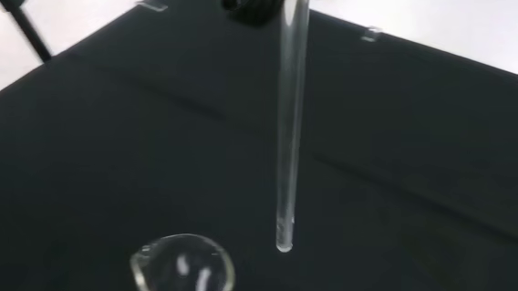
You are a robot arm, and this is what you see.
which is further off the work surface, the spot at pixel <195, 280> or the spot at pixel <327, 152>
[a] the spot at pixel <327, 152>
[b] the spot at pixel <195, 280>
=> [b] the spot at pixel <195, 280>
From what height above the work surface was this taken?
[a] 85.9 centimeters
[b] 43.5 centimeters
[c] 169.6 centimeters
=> [b] 43.5 centimeters
